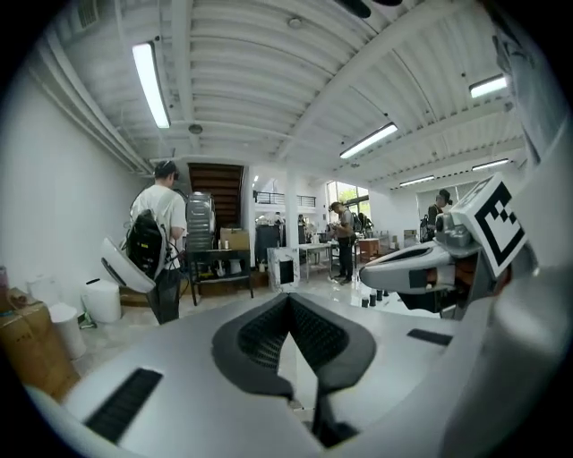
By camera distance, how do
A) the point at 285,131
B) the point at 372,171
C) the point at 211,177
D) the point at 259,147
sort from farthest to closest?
the point at 372,171 > the point at 211,177 > the point at 259,147 > the point at 285,131

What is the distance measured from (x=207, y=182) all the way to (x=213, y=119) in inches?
66.54

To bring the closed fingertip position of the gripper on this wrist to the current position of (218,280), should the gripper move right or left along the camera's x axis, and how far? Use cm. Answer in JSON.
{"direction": "left", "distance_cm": 112.0}

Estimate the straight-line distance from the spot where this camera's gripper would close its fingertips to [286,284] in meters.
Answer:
2.423

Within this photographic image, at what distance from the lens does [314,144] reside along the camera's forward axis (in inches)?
89.23

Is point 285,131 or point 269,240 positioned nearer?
point 285,131

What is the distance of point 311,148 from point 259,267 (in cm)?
276.1

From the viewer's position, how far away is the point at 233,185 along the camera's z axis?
3248mm

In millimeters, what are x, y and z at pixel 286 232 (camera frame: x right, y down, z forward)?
(-6, 69, 3010)

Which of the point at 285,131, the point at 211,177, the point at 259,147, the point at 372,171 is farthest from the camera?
the point at 372,171

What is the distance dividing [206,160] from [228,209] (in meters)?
1.722

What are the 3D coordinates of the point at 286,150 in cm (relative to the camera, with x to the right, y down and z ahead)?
(-0.5, -150.7, 237.9)

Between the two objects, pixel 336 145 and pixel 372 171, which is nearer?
pixel 336 145

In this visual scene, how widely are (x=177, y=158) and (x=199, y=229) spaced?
4.752 ft

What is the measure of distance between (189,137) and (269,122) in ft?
4.568

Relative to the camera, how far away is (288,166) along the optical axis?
3018 millimetres

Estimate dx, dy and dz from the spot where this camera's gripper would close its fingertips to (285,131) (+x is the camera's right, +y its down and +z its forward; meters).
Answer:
(-0.044, -1.773, 1.976)

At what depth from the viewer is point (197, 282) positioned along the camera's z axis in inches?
71.66

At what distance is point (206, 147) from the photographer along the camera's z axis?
221.8 cm

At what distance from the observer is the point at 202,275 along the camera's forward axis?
205.3cm

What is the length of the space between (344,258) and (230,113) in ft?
10.870

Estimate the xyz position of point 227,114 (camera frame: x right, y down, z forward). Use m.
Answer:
(-0.870, -1.692, 1.532)

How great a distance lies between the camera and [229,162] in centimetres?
256.6

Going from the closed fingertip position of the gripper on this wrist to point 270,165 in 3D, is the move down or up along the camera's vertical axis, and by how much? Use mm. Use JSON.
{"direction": "up", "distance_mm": 1474}

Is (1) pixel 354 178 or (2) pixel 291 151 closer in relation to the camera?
(2) pixel 291 151

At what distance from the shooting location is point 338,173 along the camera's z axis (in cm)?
366.5

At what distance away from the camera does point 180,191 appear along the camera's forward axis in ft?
11.655
